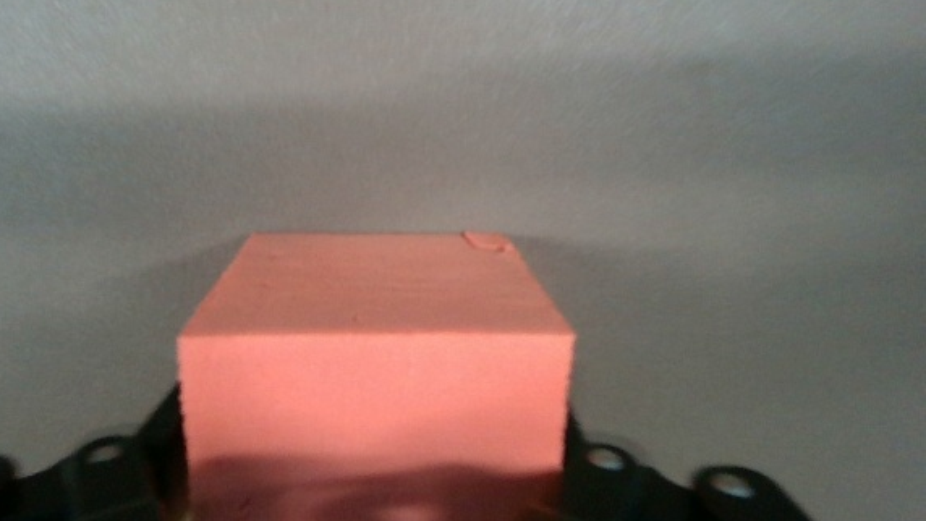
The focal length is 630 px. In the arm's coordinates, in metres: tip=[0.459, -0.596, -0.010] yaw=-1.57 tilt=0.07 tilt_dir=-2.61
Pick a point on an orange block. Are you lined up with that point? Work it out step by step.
Orange block: pixel (378, 379)
Where the gripper would land: (373, 405)
Offset right in the picture ≈ 0.003 m
Offset up in the picture ≈ 0.038 m
Picture right, in the arm's axes = (cos(yaw), sin(yaw)) = (cos(-1.57), sin(-1.57)) = (0.001, -1.000)
Picture up, in the arm's axes = (-sin(yaw), cos(yaw)) = (1.000, 0.001)
Move = offset right × picture right + offset up × picture up = 0.003 × (0.001, -1.000) + 0.038 × (1.000, 0.001) = (0.038, -0.003) m
Goal = tip + move = (0.459, -0.596) + (0.038, -0.003) = (0.497, -0.599) m
Distance to move = √(0.038² + (-0.003)²) = 0.038 m
Lined up (within 0.02 m)? 0.038 ≥ 0.02, so no
